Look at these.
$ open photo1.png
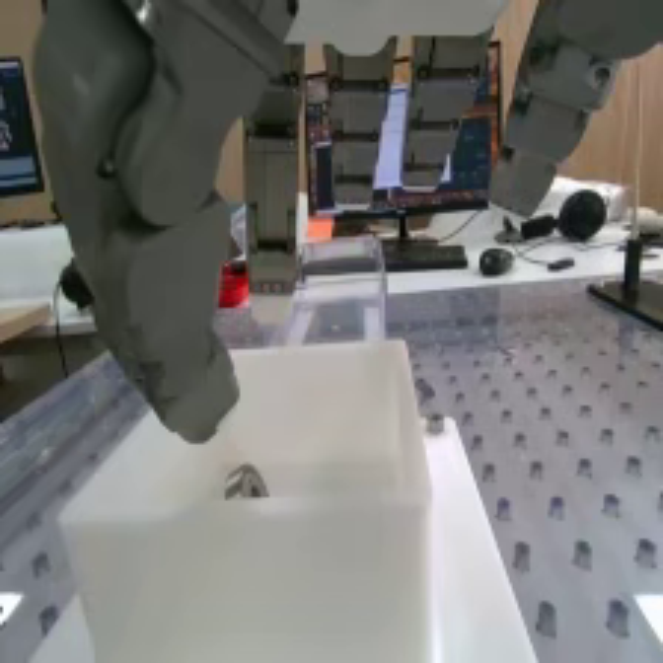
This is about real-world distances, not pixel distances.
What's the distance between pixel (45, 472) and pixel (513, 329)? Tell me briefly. Best guess: 37.3 centimeters.
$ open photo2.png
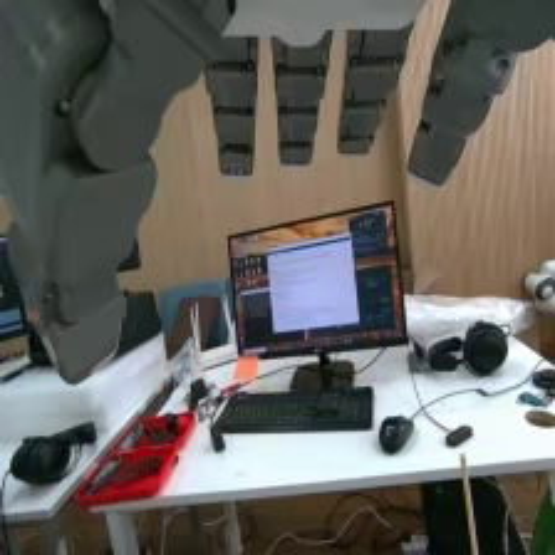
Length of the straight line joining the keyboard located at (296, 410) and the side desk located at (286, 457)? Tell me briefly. 14.5 centimeters or so.
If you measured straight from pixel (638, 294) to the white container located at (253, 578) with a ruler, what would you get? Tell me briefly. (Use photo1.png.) Estimated: 44.7 centimeters.
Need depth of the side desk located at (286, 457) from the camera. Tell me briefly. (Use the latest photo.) About 78.2 centimeters.
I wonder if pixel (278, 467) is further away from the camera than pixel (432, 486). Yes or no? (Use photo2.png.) No.
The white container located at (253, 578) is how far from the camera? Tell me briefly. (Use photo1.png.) Roughly 11.7 centimeters from the viewpoint.
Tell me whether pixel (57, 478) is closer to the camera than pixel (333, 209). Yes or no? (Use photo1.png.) Yes.
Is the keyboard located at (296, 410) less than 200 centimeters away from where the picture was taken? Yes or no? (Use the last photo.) Yes.
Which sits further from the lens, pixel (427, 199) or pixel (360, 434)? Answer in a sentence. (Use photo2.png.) Pixel (427, 199) is further away.
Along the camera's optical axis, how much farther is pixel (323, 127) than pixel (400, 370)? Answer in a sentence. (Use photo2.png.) Pixel (323, 127) is farther by 145.1 centimeters.
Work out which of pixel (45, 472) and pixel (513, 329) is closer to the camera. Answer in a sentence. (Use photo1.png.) Pixel (45, 472) is closest.
